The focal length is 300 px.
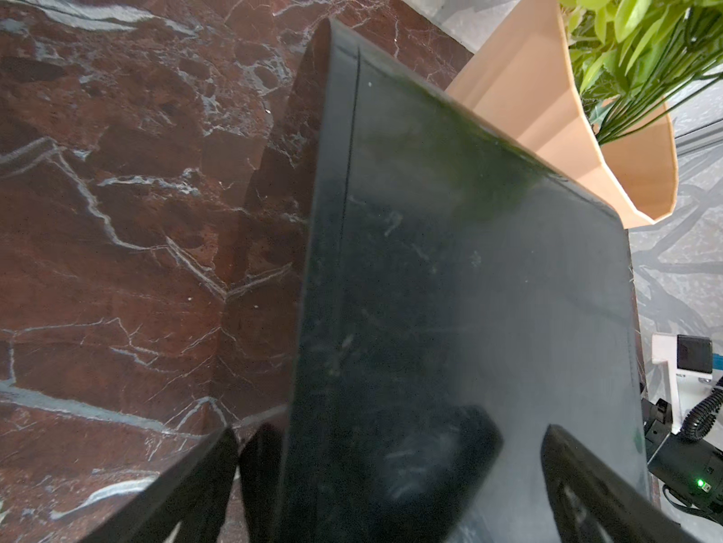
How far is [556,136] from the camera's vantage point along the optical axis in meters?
0.180

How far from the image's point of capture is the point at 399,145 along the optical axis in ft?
0.339

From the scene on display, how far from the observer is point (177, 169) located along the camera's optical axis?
0.762 ft

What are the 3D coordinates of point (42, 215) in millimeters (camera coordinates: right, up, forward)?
(-187, 31, 197)

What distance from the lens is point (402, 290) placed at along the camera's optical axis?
0.092m

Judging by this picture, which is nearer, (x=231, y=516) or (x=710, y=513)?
(x=231, y=516)

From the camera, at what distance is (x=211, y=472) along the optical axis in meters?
0.086

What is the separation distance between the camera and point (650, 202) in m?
0.245

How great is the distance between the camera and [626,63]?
182 millimetres

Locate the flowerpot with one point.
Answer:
[615,148]

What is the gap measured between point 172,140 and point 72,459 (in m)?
0.196

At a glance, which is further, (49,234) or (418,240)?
(49,234)

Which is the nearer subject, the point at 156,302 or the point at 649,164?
the point at 156,302

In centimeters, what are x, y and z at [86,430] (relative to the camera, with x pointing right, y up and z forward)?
(-15.9, -8.6, 19.2)

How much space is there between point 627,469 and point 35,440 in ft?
1.016

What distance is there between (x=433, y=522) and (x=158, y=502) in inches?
2.65

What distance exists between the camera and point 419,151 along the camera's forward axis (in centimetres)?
10.8

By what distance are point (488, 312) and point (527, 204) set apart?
2.26 inches
